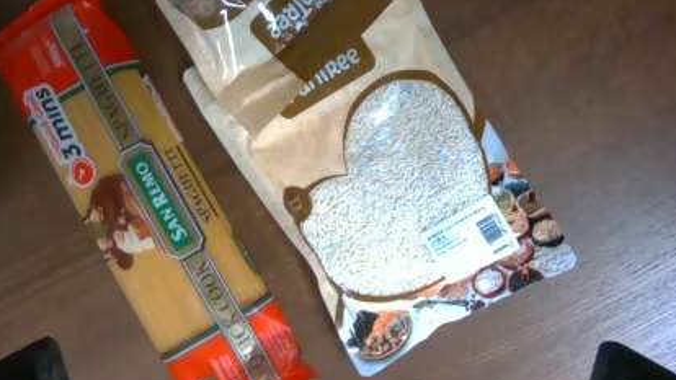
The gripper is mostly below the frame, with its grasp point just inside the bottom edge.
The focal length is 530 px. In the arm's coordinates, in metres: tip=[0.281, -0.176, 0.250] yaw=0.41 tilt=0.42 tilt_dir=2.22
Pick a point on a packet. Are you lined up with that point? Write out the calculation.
Packet: pixel (61, 54)
Going straight down, the gripper lands at: (373, 222)
Gap right in the image ≈ -0.202 m
Gap up in the image ≈ 0.107 m
Image right, in the arm's axes = (cos(yaw), sin(yaw)) = (cos(0.41), sin(0.41)) = (0.917, 0.399)
Image up, in the arm's axes = (-sin(yaw), cos(yaw)) = (-0.399, 0.917)
Move = gap right × image right + gap up × image up = -0.202 × (0.917, 0.399) + 0.107 × (-0.399, 0.917) = (-0.228, 0.018) m
Goal = tip + move = (0.281, -0.176) + (-0.228, 0.018) = (0.053, -0.158) m
Length of the move = √((-0.228)² + 0.018²) = 0.229 m
Lined up (within 0.02 m)? 0.229 ≥ 0.02, so no
